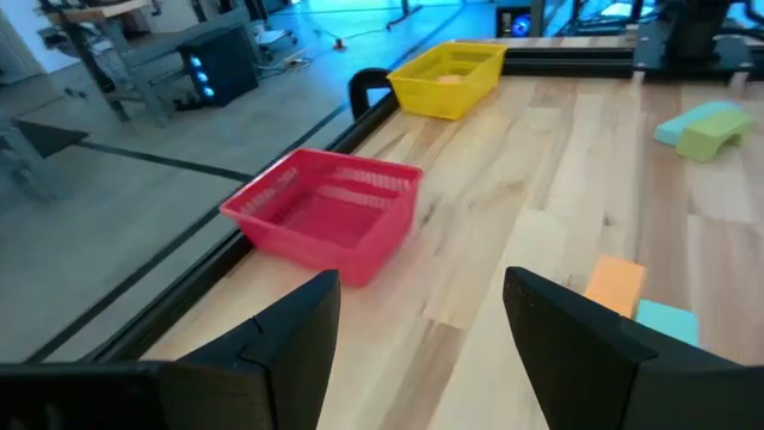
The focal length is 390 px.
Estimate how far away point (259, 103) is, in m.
3.22
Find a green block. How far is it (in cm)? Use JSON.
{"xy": [718, 130], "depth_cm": 36.5}
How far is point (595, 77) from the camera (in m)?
0.56
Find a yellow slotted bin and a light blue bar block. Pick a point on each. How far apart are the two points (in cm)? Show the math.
Yellow slotted bin: pixel (431, 97), depth ≈ 52.0 cm
Light blue bar block: pixel (670, 320), depth ≈ 22.3 cm
Difference in the image plane ≈ 24.6 cm
Depth difference = 52.0 − 22.3 = 29.7 cm
Distance = √(difference in the image plane² + depth difference²) = √(24.6² + 29.7²) = 38.6 cm
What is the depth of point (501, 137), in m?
0.47
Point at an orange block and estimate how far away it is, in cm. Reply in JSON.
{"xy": [614, 288], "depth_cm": 24.8}
